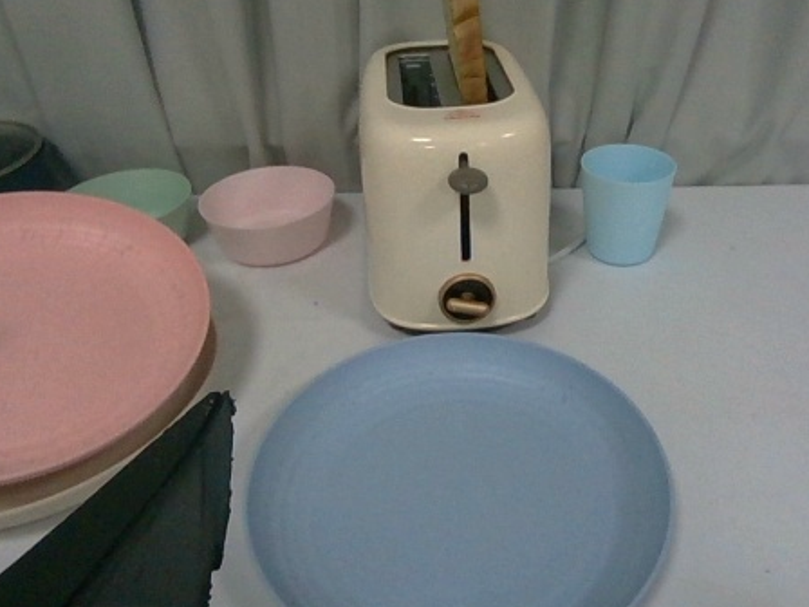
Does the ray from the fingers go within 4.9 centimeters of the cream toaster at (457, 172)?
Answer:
nope
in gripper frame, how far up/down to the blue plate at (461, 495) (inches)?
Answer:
10 inches down
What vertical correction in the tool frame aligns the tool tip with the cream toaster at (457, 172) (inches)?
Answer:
5 inches down
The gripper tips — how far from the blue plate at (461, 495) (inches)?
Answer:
12 inches
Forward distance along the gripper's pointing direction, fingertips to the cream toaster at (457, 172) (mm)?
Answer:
326 millimeters
